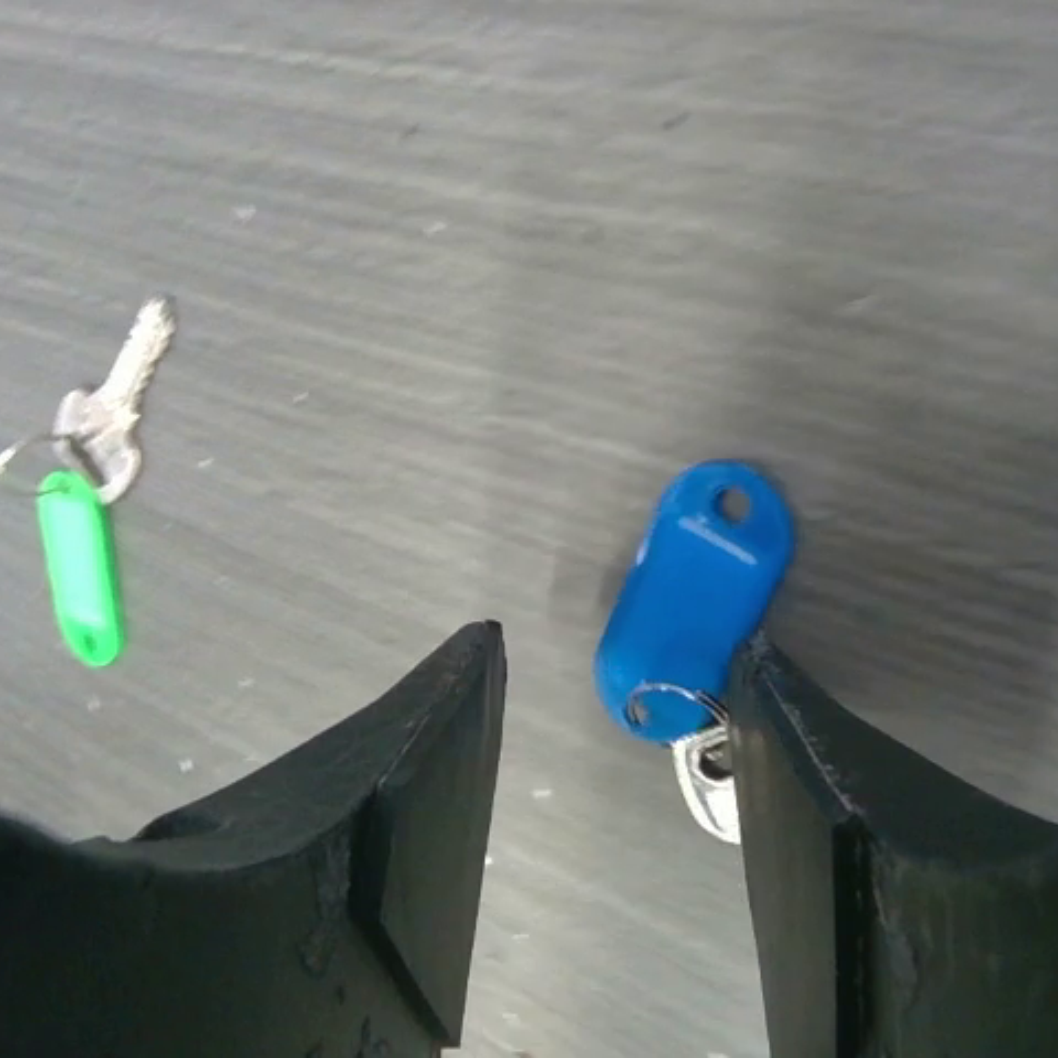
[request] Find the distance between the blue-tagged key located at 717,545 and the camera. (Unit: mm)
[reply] 140 millimeters
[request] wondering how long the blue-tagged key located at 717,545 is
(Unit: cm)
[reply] 4.7 centimeters
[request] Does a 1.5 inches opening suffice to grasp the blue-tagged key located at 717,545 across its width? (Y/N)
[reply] Y
